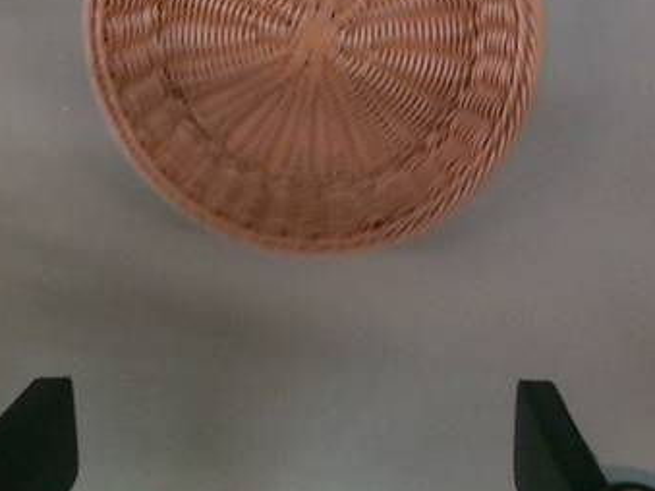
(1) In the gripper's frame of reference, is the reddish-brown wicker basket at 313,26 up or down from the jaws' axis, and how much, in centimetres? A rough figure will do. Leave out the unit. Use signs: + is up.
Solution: 8
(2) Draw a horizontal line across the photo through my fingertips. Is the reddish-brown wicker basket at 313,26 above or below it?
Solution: above
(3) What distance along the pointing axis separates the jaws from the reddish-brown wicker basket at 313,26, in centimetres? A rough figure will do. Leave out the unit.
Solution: 37
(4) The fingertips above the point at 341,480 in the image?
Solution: yes
